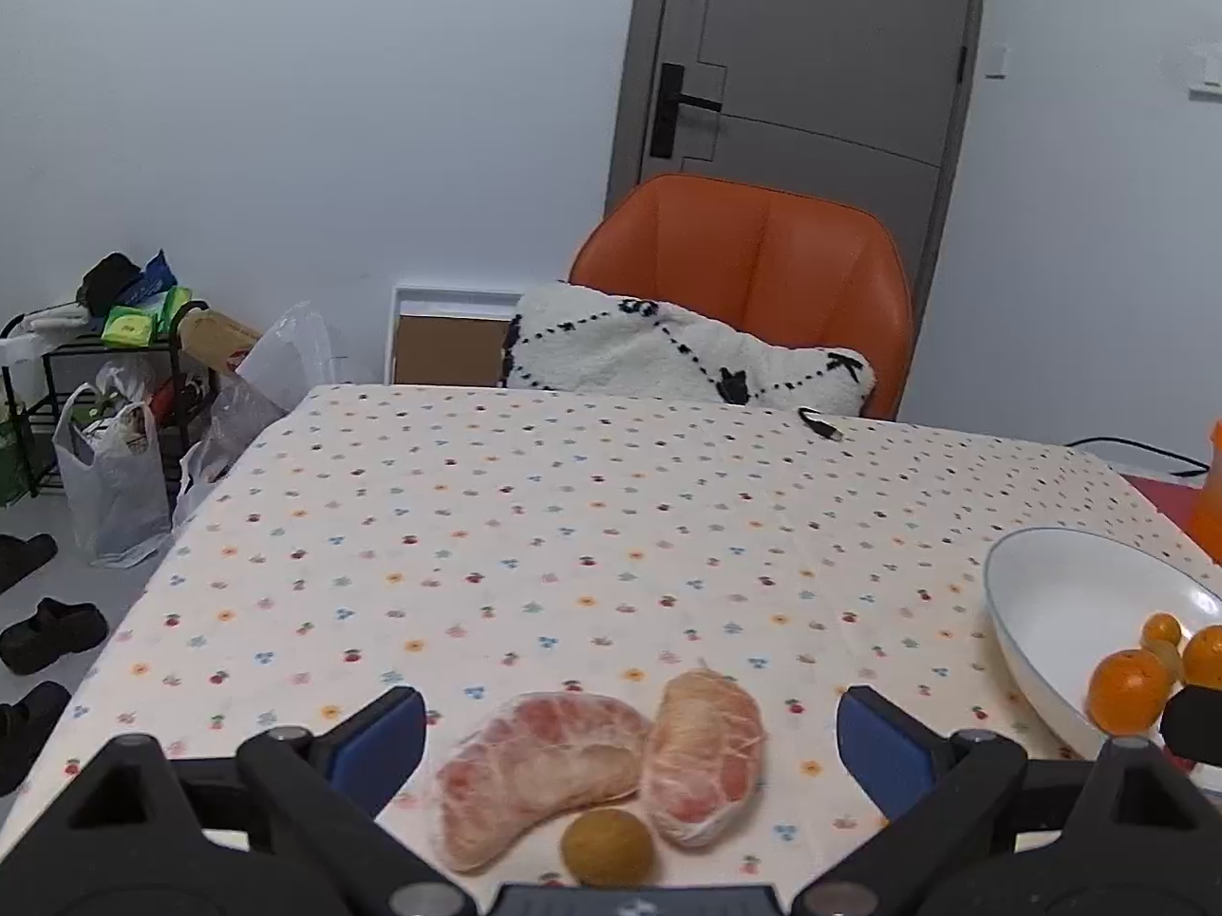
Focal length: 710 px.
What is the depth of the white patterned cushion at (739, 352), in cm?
91.8
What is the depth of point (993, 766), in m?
0.084
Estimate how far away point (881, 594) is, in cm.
35.1
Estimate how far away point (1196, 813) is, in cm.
6.3
